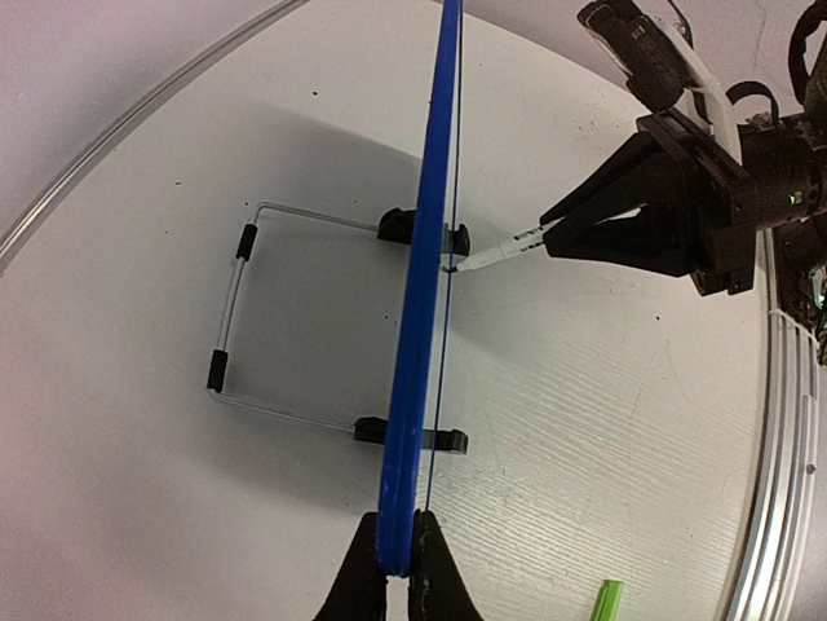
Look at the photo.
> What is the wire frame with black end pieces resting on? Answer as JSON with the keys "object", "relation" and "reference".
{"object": "wire frame", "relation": "on", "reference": "white table"}
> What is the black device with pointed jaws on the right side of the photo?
a robot gripper
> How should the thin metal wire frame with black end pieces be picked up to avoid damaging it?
gently, without bending the wire
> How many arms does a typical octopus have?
eight
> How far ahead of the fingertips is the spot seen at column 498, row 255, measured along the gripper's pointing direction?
17cm
